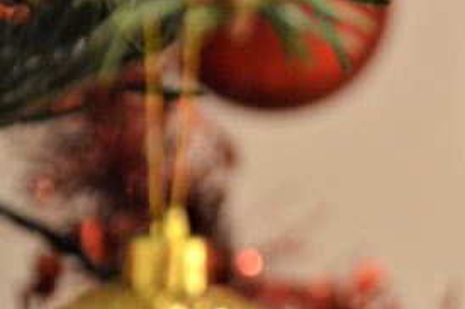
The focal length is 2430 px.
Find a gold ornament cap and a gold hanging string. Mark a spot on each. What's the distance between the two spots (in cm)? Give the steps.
Gold ornament cap: pixel (168, 258), depth ≈ 41.1 cm
Gold hanging string: pixel (155, 94), depth ≈ 41.9 cm
Difference in the image plane ≈ 2.9 cm
Depth difference = 41.9 - 41.1 = 0.8 cm
Straight-line distance = √(difference in the image plane² + depth difference²) = √(2.9² + 0.8²) = 3.0 cm
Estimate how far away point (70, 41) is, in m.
0.504
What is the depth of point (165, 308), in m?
0.407
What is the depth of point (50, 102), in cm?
52.0
